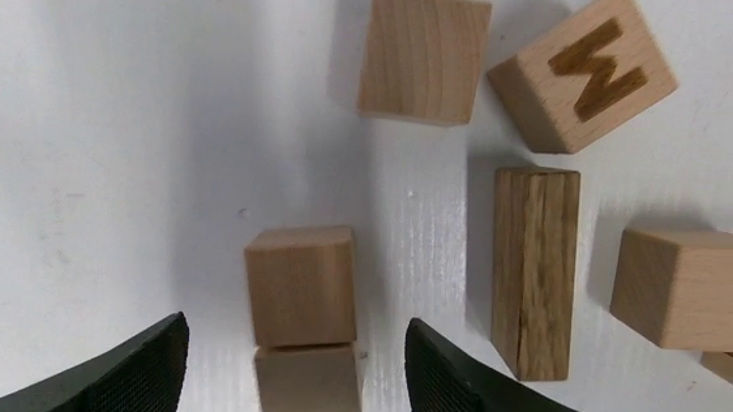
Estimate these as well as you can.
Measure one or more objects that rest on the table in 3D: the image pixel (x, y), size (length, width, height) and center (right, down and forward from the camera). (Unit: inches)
1. wooden cube: [301, 284]; [1.2, 1.1, 1.3]; [-0.7, 0.9, 6.1] in

